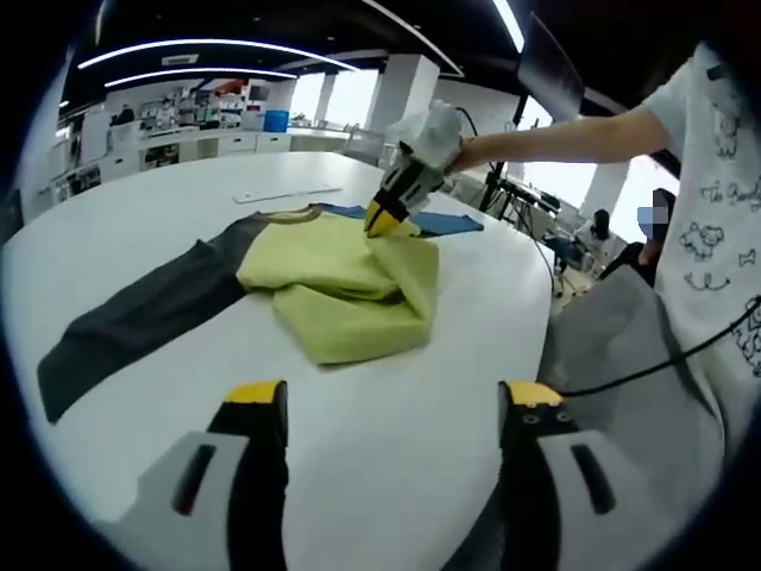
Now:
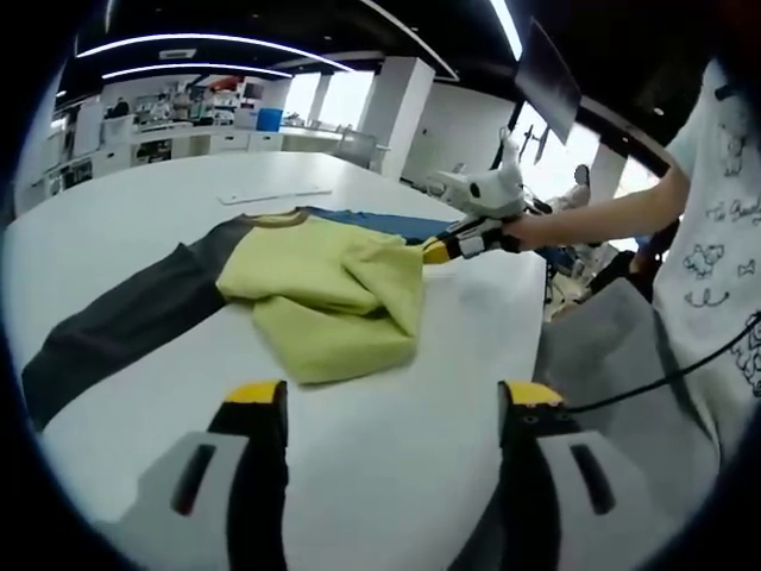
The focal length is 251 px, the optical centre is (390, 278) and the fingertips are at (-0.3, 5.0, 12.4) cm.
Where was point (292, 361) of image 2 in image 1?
[311, 344]
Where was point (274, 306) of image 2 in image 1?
[292, 294]
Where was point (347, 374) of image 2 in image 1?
[365, 355]
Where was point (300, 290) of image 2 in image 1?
[317, 279]
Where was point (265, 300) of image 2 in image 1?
[284, 288]
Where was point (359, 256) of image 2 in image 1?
[373, 247]
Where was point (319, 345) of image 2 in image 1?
[336, 329]
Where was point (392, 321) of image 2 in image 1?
[408, 306]
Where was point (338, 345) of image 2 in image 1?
[355, 329]
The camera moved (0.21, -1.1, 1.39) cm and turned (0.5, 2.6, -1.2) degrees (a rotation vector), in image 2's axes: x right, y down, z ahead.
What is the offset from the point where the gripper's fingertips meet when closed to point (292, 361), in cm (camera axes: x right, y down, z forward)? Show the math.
Match in image 1: (311, 344)
Lens distortion: too large to triangulate
Estimated depth ≈ 18.9 cm
Right of the camera ≈ -8.1 cm
Down from the camera ≈ 6.9 cm
From the fingertips = (right, down, depth) - fingertips = (-8.1, 6.9, 18.9) - (-0.3, 5.0, 12.4) = (-7.8, 1.9, 6.5) cm
Between the fingers? no
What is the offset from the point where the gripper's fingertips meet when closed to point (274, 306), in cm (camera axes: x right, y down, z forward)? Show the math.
Match in image 1: (292, 294)
Lens distortion: too large to triangulate
Estimated depth ≈ 22.0 cm
Right of the camera ≈ -11.1 cm
Down from the camera ≈ 2.7 cm
From the fingertips = (right, down, depth) - fingertips = (-11.1, 2.7, 22.0) - (-0.3, 5.0, 12.4) = (-10.8, -2.3, 9.6) cm
Between the fingers? no
